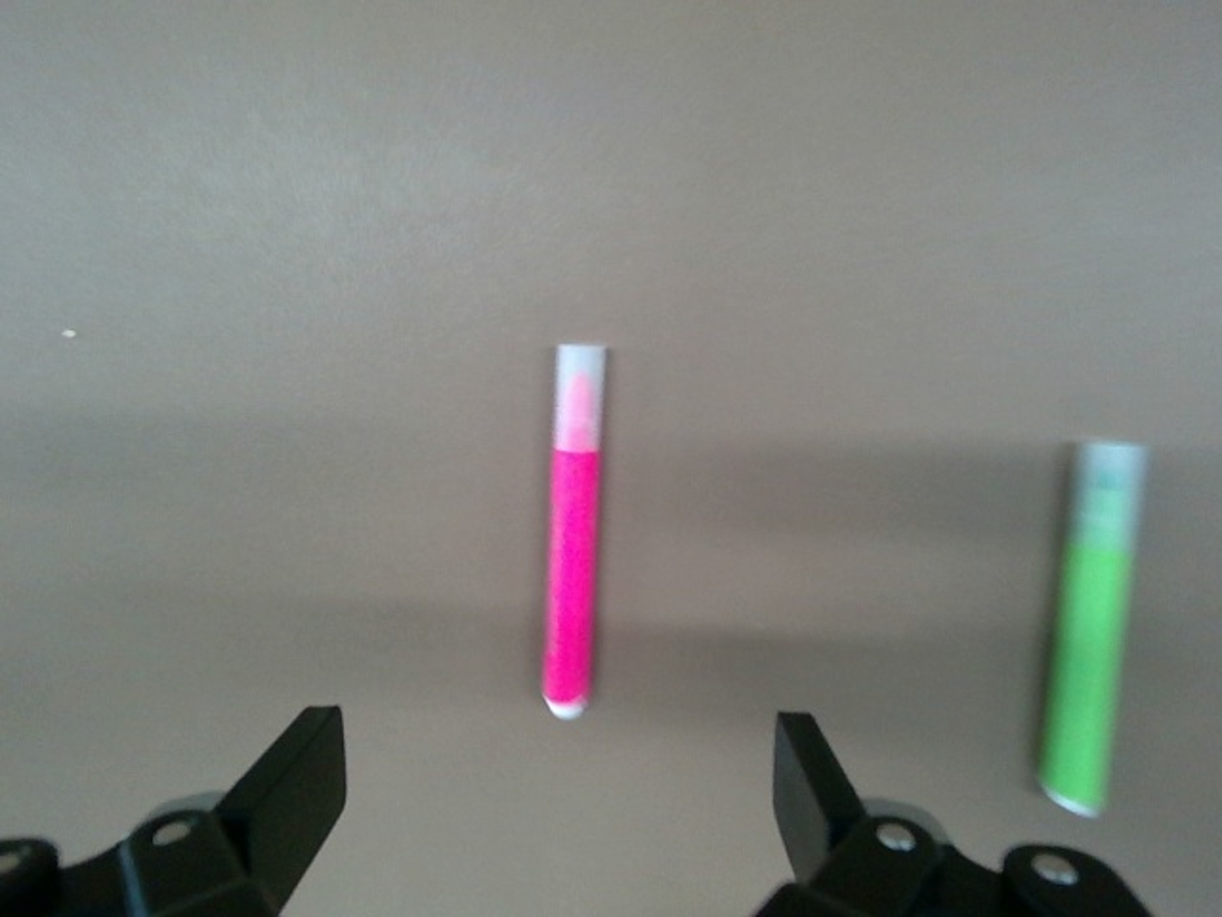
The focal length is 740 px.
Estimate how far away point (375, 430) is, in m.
0.262
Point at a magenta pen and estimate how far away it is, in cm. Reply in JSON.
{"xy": [575, 554], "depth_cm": 25.8}
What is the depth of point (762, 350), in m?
0.248
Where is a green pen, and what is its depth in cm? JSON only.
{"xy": [1093, 633], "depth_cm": 24.9}
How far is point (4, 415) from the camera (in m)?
0.272
